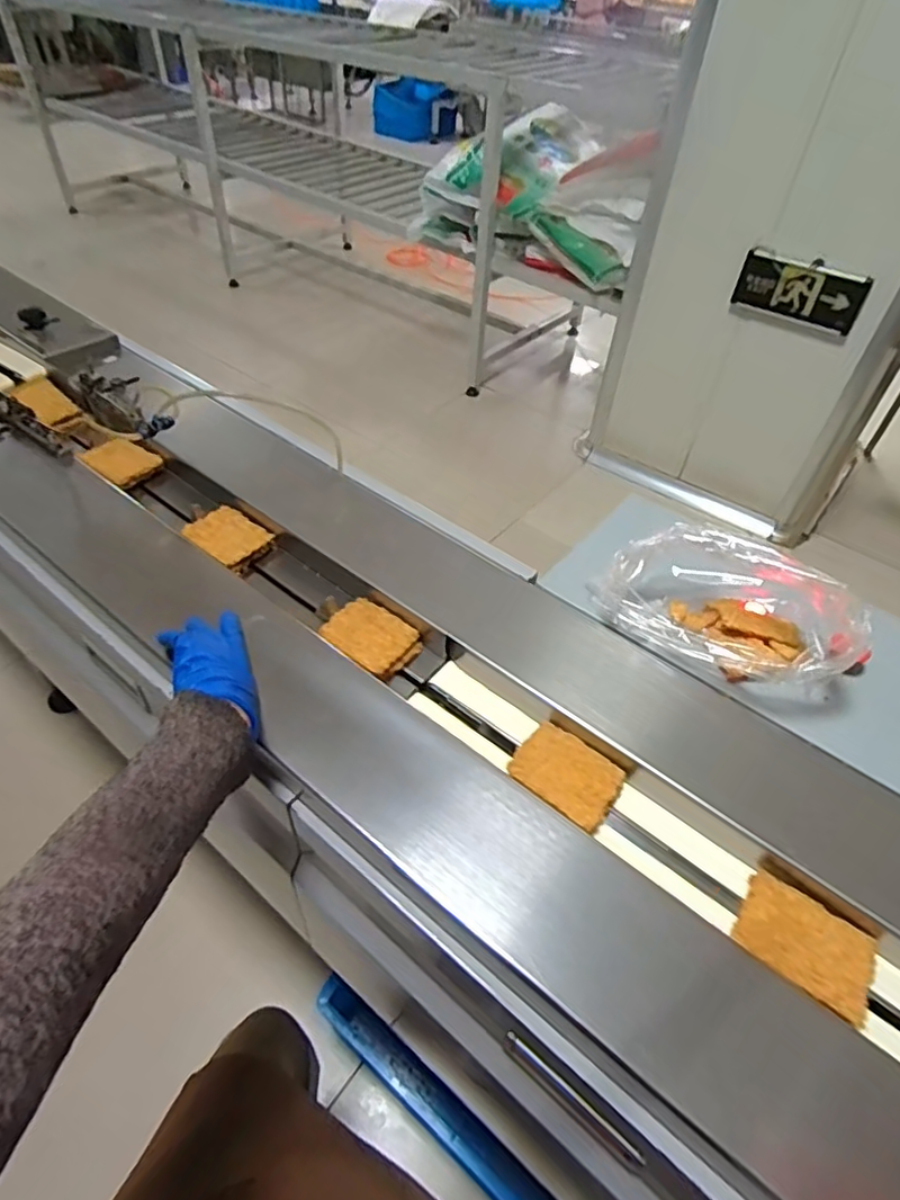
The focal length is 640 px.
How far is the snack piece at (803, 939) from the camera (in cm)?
48.6
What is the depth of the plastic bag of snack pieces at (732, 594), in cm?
67.6
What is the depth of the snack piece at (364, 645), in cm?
67.1
